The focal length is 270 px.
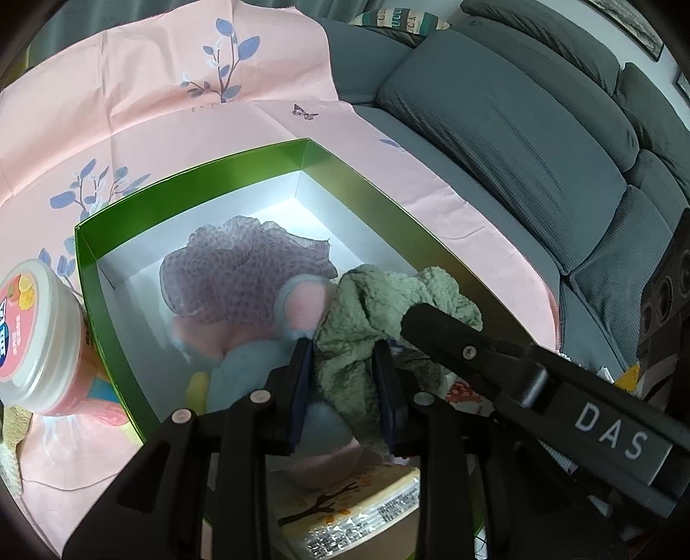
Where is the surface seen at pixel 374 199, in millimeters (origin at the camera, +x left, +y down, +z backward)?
(-21, -60, -188)

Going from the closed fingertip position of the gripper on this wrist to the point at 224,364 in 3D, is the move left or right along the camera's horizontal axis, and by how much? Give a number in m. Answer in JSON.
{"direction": "left", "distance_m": 0.055}

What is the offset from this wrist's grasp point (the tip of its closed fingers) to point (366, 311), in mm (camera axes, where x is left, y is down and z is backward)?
(-9, -23, 23)

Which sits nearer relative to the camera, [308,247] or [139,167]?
[308,247]

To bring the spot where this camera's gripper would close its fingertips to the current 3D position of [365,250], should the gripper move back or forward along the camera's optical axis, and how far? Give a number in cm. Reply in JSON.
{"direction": "forward", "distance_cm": 9.0}

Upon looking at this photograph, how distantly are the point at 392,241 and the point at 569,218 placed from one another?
0.502 m

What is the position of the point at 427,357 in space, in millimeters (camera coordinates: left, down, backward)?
(-36, 34, -110)

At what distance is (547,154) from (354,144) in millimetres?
422

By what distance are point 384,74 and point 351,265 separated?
643 millimetres

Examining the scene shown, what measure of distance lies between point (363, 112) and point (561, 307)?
0.611 meters

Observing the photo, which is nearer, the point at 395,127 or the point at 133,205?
the point at 133,205

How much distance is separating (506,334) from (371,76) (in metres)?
0.687

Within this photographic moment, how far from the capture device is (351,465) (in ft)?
0.417

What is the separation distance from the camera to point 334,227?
233 millimetres

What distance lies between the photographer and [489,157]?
0.451 m

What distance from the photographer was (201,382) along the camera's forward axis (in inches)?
4.00

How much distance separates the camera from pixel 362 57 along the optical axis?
485 mm

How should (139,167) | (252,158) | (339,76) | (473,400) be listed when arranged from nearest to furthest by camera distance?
1. (473,400)
2. (252,158)
3. (139,167)
4. (339,76)

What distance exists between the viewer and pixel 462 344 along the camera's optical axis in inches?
3.28

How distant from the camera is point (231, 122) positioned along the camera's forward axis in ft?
0.995

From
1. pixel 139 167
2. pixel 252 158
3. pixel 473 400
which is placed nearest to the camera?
pixel 473 400

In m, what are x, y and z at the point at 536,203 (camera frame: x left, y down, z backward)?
(-0.399, -0.162, -0.429)

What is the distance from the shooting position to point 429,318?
0.100m

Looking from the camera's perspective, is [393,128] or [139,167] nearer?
[139,167]

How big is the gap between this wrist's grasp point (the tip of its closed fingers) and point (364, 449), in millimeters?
67

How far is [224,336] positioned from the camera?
0.116 metres

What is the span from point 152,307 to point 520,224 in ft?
2.039
